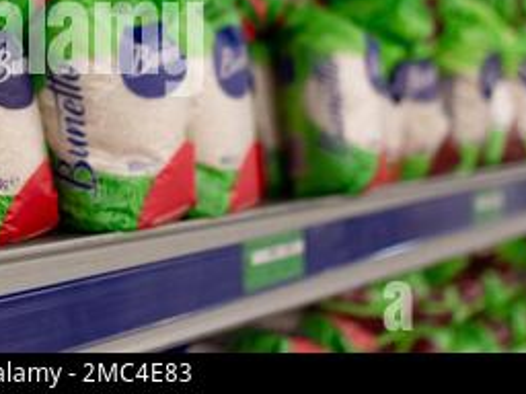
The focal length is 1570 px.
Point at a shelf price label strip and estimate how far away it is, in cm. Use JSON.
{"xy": [272, 261], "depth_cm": 115.2}
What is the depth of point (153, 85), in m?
1.052
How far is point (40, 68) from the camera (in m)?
1.032
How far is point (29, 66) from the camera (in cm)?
102.8
